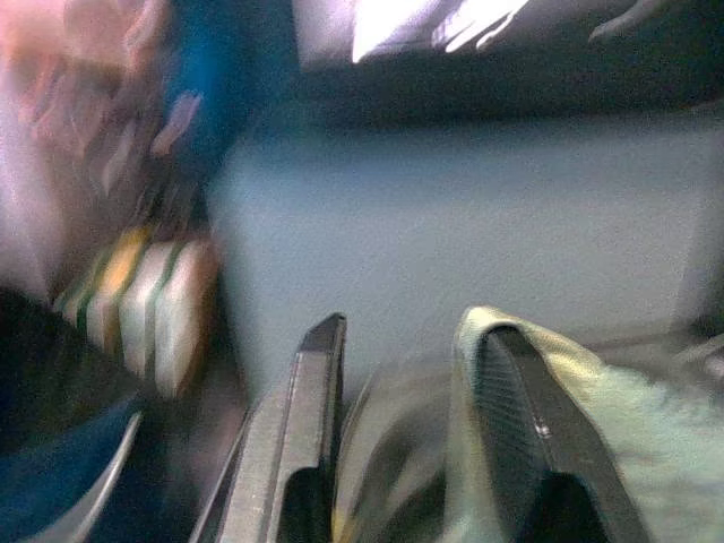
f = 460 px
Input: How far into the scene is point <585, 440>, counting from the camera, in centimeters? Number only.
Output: 7.0
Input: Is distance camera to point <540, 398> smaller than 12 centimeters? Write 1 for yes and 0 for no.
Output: 1
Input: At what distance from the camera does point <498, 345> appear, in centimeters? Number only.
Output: 9.2
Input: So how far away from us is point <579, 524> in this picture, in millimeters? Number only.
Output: 64
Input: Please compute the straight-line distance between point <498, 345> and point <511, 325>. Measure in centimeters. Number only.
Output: 0.7
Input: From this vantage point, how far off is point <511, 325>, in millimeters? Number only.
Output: 97
